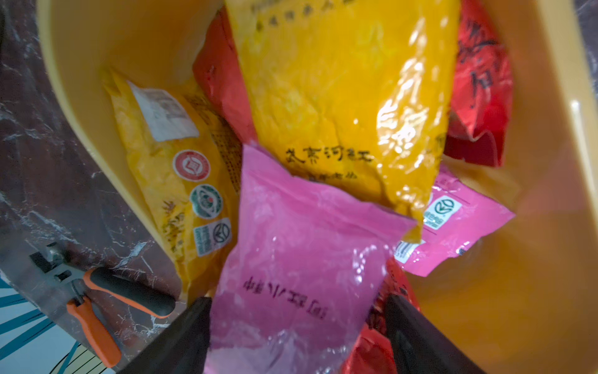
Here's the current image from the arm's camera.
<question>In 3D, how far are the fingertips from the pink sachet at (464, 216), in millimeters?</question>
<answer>85 millimeters</answer>
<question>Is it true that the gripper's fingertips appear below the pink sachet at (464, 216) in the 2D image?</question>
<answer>yes</answer>
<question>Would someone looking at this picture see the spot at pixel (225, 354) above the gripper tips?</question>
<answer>no</answer>
